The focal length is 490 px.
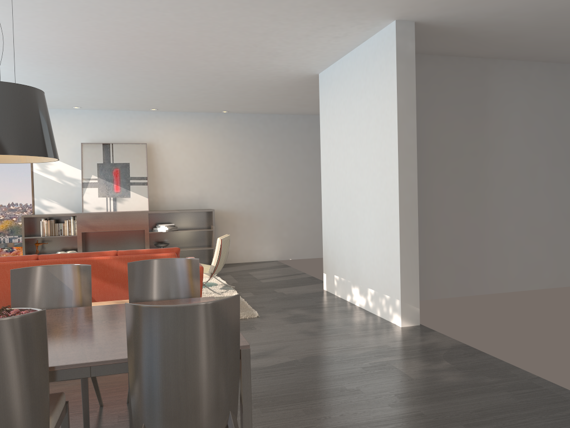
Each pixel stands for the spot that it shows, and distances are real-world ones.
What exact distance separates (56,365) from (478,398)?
2652 millimetres

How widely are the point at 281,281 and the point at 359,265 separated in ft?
7.41

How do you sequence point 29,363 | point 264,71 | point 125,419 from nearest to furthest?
point 29,363
point 125,419
point 264,71

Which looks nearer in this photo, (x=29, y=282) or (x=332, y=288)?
(x=29, y=282)

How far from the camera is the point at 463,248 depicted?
6.52 meters

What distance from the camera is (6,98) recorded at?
90.4 inches

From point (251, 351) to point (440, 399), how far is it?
176 centimetres

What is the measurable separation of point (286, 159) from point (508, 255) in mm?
5273

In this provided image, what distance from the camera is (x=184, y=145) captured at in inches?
397

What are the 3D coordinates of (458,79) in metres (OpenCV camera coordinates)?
(2.27, -1.70, 6.45)

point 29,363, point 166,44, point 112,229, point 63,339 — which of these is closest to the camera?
point 29,363

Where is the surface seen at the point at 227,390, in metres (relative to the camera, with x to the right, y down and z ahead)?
(-0.24, 0.77, 2.11)

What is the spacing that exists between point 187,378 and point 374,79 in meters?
4.35

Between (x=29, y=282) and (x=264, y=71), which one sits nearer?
(x=29, y=282)

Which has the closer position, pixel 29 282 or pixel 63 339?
pixel 63 339

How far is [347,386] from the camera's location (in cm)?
356

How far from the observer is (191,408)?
2.02m

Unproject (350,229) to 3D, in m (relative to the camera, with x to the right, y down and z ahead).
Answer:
(0.83, 0.25, 6.27)

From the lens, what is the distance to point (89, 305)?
3204mm

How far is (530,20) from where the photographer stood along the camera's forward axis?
16.8 feet

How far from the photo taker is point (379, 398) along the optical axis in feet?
10.9

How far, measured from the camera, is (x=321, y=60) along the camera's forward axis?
6465mm

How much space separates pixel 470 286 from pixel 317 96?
423cm
